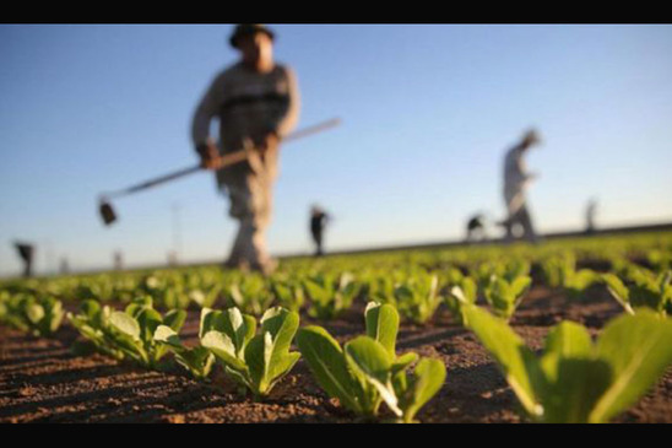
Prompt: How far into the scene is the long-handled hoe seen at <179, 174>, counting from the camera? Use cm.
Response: Roughly 341.7 centimetres.

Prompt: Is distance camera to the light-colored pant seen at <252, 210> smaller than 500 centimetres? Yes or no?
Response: Yes

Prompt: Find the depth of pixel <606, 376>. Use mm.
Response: Pixel <606, 376> sits about 927 millimetres away.

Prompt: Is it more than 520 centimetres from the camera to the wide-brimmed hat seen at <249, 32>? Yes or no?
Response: No

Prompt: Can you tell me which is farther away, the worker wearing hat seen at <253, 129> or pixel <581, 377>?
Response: The worker wearing hat seen at <253, 129> is further.

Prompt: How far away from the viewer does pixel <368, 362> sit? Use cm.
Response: Somewhere near 104.1 centimetres.

